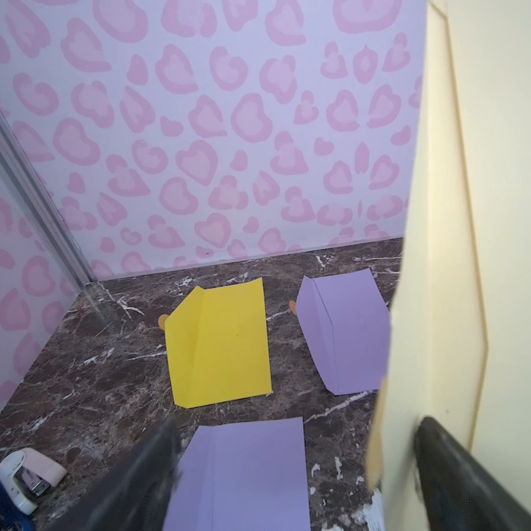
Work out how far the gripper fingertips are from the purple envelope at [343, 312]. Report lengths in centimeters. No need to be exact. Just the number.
39
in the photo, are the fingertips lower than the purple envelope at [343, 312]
yes
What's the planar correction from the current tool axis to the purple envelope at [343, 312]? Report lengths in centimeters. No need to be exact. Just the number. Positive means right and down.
[8, 19]
